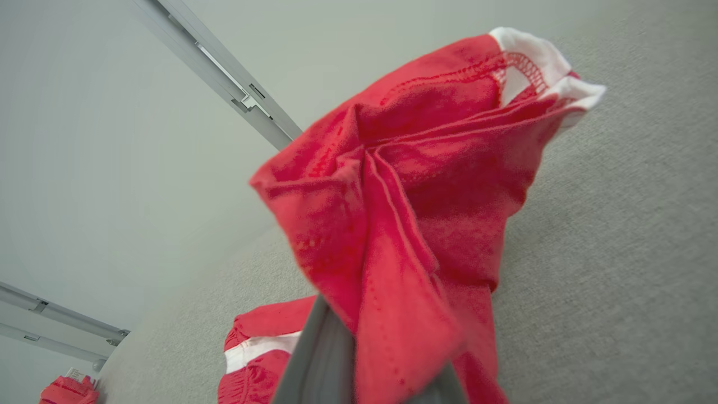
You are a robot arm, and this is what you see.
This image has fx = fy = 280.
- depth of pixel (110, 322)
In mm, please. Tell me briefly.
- Measured from the camera, pixel (110, 322) is 979 mm away.
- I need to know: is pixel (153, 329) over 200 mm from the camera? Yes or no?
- yes
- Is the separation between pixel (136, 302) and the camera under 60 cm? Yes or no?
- no
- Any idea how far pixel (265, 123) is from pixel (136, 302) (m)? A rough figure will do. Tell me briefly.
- The Euclidean distance from pixel (265, 123) to pixel (136, 302) measures 0.83 m.
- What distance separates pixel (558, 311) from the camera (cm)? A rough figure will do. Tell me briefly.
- Pixel (558, 311) is at a depth of 14 cm.
